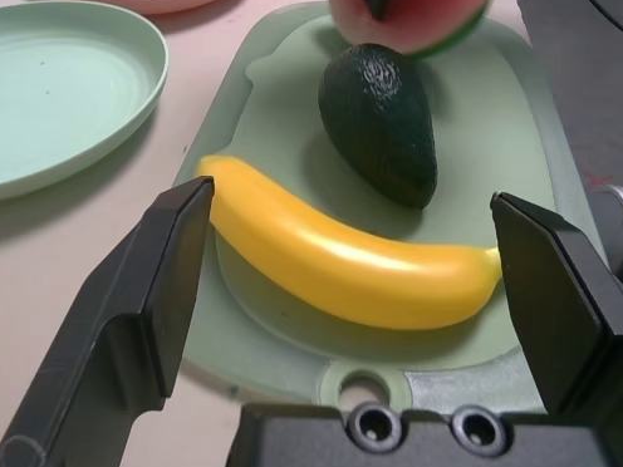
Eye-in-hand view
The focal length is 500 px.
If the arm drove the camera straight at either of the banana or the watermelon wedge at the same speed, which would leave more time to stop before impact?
The watermelon wedge.
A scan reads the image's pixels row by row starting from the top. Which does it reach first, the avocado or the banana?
The avocado.
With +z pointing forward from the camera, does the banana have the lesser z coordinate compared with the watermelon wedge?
Yes.
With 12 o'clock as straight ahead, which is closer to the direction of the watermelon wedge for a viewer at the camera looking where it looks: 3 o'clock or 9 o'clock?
3 o'clock.
